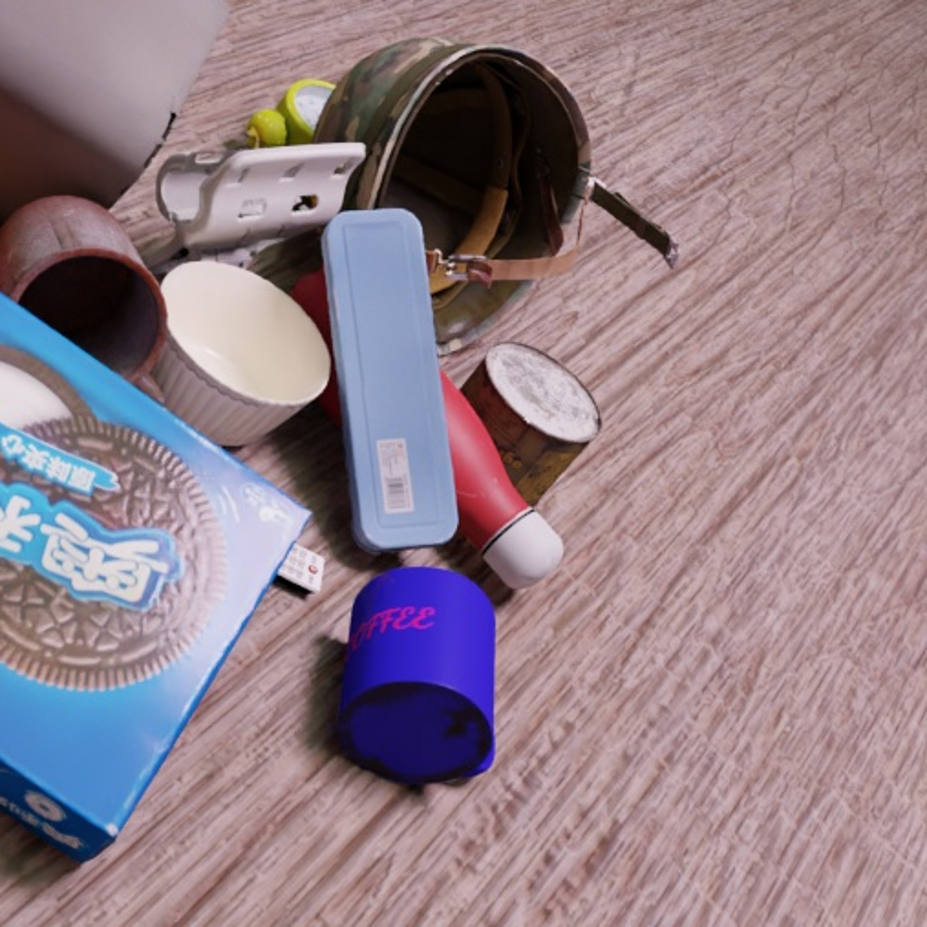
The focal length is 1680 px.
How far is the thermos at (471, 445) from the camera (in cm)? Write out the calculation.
Edge pixels: (317, 268), (539, 580)
Physical size across the line of sight: about 24.0 cm
Size in pixels = sqrt((539 - 317)^2 + (580 - 268)^2) = 383 px
Distance from the camera = focal length * physical size / size in pixels = 1680 * 24.0 / 383 = 105.3 cm
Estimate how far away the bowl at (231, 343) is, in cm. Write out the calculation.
Edge pixels: (232, 265), (232, 447)
Physical size across the line of sight: about 11.0 cm
Size in pixels = 447 - 265 = 182 px
Distance from the camera = focal length * physical size / size in pixels = 1680 * 11.0 / 182 = 101.5 cm
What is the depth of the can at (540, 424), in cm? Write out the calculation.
Edge pixels: (472, 371), (576, 458)
Physical size across the line of sight: about 9.0 cm
Size in pixels = sqrt((576 - 472)^2 + (458 - 371)^2) = 136 px
Distance from the camera = focal length * physical size / size in pixels = 1680 * 9.0 / 136 = 111.2 cm
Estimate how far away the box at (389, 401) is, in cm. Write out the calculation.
Edge pixels: (368, 210), (409, 549)
Physical size across the line of sight: about 20.8 cm
Size in pixels = sqrt((409 - 368)^2 + (549 - 210)^2) = 341 px
Distance from the camera = focal length * physical size / size in pixels = 1680 * 20.8 / 341 = 102.5 cm
